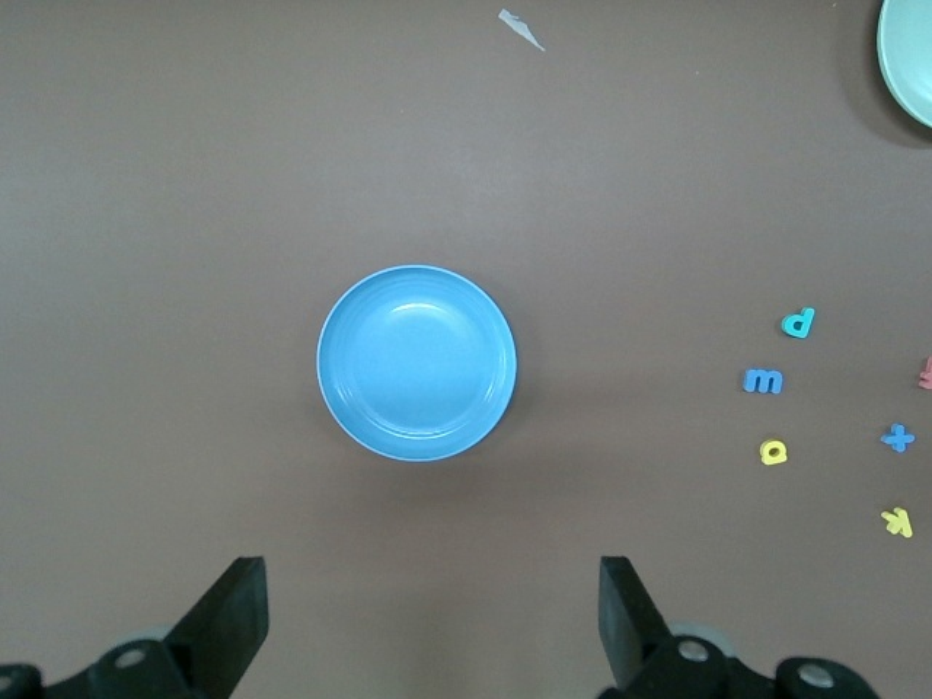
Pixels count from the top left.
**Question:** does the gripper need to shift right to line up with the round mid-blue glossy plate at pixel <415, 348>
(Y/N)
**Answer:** N

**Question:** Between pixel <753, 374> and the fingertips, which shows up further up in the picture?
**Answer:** In the picture, pixel <753, 374> appears further up.

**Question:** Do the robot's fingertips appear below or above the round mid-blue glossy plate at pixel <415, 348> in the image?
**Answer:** The robot's fingertips appear below the round mid-blue glossy plate at pixel <415, 348> in the image.

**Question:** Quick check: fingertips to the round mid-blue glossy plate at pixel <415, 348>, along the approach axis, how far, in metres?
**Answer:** 0.417 m from the fingertips.

